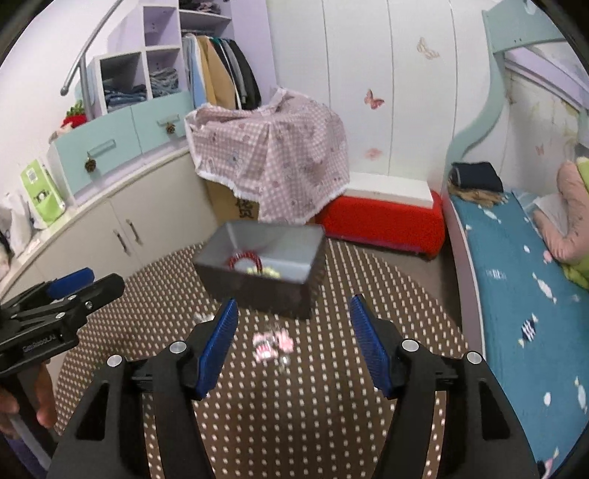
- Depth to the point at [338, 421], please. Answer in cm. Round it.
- about 16 cm
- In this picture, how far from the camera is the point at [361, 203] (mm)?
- about 1236 mm
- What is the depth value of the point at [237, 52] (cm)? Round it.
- about 106 cm
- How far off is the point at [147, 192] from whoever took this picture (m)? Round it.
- about 0.80 m
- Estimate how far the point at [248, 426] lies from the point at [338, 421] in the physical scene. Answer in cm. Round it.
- about 8 cm
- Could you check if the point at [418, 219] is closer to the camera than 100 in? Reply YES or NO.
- YES
